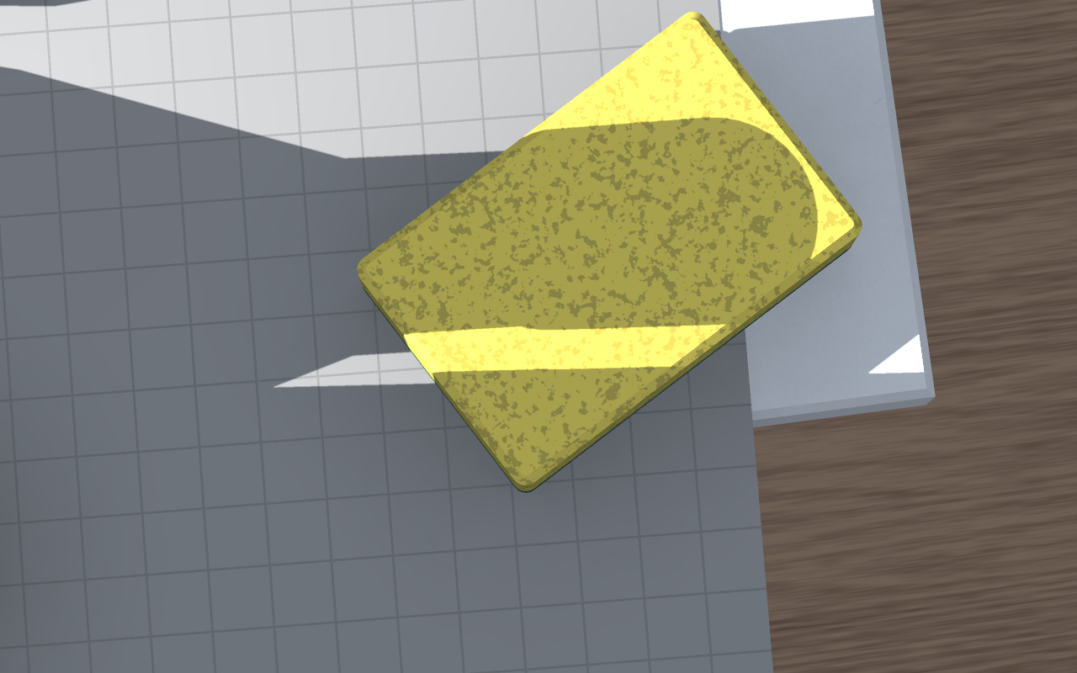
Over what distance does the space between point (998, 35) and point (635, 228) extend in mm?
725

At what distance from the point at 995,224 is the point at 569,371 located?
72.0 centimetres

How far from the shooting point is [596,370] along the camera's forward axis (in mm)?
972

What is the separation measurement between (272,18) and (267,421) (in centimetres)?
9.3

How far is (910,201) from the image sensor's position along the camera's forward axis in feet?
5.48

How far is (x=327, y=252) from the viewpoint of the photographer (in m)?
1.01

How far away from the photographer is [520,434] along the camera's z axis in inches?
38.23

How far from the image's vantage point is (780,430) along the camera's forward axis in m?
1.66

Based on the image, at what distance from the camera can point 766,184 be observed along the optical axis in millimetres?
976

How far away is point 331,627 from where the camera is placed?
3.276 ft

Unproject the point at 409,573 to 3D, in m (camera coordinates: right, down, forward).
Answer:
(-0.029, 0.054, 1.000)

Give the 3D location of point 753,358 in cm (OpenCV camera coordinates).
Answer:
(4.9, 0.5, 100.5)

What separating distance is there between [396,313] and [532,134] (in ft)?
0.17

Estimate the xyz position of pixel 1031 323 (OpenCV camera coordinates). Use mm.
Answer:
(188, -5, 1667)

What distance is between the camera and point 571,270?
0.97m

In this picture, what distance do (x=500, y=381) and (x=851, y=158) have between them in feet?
0.34

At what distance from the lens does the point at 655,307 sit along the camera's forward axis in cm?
97.4

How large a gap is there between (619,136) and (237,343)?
10.2cm
